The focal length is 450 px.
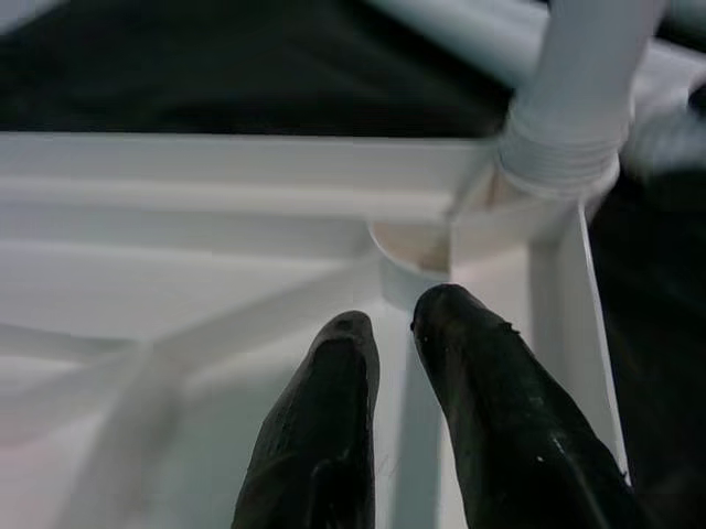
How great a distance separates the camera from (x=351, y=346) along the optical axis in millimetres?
79

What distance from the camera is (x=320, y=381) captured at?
0.227ft

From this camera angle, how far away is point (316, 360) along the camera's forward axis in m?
0.076

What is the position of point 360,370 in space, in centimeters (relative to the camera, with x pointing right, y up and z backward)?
(0.0, -1.7, -7.3)

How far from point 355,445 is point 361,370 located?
1.4 cm

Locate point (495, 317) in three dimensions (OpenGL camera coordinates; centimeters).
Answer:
(2.5, -1.0, -8.1)

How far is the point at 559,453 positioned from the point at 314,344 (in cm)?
4.9

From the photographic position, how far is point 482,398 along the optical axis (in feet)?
0.214

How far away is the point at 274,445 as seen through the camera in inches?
2.46

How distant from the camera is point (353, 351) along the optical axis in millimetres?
78

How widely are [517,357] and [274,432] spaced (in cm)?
3.9

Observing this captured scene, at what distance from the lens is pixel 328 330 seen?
92mm

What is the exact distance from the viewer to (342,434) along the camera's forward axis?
0.203 ft

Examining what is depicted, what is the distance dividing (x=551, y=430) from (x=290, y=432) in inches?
1.38

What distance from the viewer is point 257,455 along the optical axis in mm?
64

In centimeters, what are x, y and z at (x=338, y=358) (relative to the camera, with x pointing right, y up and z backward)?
(-0.4, -1.6, -7.5)

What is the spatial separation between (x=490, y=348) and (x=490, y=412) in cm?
1.2
